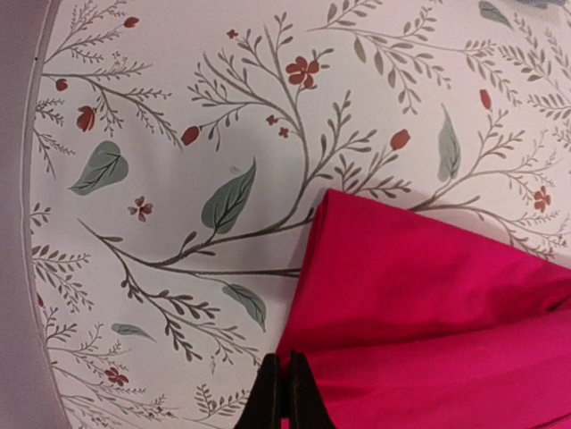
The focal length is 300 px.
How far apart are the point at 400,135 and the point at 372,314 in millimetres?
78

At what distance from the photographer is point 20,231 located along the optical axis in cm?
12.2

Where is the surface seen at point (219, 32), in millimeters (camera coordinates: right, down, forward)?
(-26, -72, 108)

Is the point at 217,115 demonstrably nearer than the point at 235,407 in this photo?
Yes

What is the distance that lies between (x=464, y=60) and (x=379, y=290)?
110 mm

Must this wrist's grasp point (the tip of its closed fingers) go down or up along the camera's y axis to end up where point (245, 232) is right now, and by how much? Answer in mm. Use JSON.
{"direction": "up", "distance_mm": 43}

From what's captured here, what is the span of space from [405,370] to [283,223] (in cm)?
9.6

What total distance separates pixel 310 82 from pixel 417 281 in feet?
0.310

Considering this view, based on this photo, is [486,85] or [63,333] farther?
[63,333]

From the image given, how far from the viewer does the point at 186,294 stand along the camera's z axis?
0.418ft

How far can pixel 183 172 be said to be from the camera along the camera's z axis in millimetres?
118

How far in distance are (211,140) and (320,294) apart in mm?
77

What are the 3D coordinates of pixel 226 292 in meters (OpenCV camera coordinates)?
(-0.025, 0.036, 0.127)

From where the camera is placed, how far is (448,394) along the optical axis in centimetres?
13.5

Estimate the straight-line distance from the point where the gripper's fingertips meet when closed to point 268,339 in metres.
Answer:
0.040

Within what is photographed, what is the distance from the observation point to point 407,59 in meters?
0.110

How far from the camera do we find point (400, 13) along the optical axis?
0.347ft

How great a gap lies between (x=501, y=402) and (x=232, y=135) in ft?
0.784

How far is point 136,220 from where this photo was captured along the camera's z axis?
12.1 centimetres

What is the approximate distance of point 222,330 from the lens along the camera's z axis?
131 millimetres

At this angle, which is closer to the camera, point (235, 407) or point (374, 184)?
point (374, 184)

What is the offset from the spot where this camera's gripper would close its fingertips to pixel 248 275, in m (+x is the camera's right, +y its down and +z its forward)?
(-0.015, -0.024, 0.032)

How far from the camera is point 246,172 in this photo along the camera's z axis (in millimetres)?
118

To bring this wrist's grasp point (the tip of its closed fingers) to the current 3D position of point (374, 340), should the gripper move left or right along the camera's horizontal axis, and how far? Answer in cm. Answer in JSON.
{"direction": "right", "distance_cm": 4.2}

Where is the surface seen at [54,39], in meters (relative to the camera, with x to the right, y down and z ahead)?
(-0.113, -0.084, 0.104)
